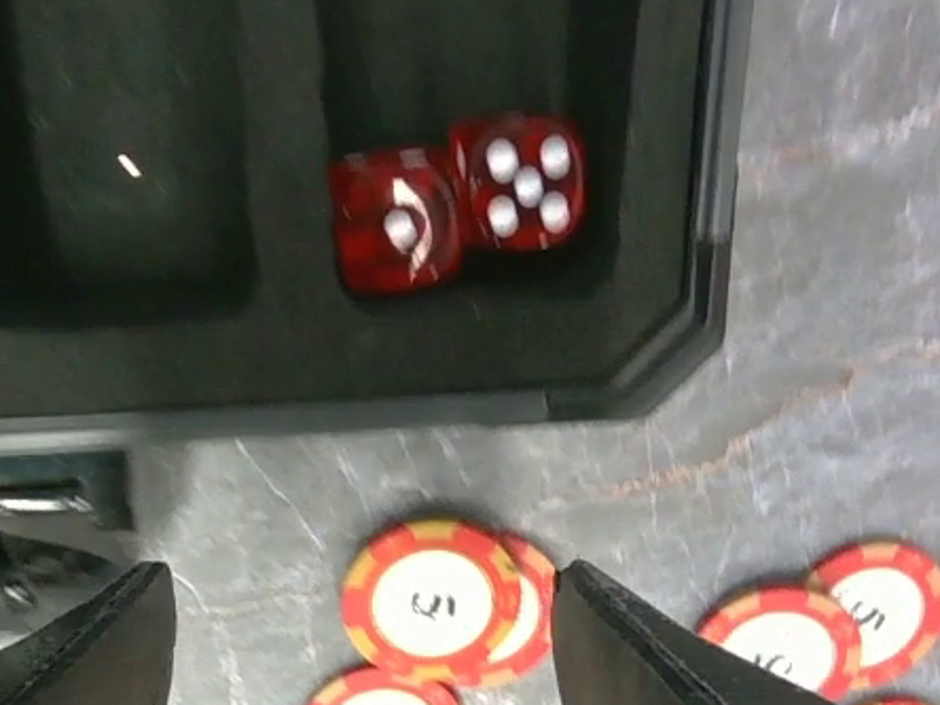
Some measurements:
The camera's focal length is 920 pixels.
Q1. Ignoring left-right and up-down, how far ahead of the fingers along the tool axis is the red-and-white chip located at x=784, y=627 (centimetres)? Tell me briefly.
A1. The red-and-white chip located at x=784, y=627: 2.5 cm.

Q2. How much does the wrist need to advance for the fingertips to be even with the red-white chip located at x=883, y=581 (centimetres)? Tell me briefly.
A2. Looks like 3.3 cm.

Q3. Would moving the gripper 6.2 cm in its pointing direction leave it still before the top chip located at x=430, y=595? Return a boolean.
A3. False

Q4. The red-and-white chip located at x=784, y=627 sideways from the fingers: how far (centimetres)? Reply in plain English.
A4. Roughly 9.7 cm to the right for the red-and-white chip located at x=784, y=627.

